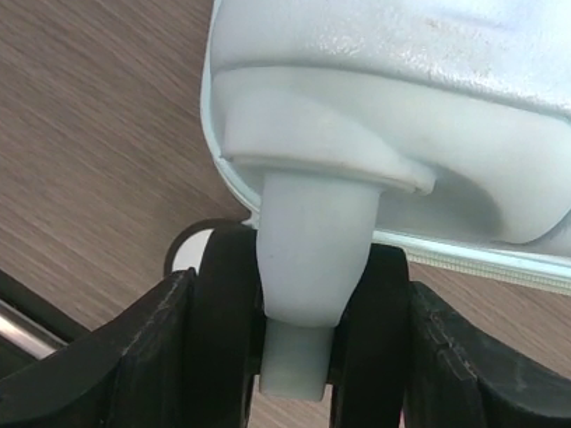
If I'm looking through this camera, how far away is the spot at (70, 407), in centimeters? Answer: Depth: 7.5 centimeters.
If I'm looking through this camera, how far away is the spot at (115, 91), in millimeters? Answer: Close to 346 millimeters.
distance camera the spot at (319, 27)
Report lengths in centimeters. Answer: Around 10.4 centimeters.
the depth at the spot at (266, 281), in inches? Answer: It's roughly 4.8 inches from the lens.
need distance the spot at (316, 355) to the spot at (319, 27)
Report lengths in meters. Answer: The distance is about 0.066 meters.
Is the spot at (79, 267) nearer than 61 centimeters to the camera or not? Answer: yes
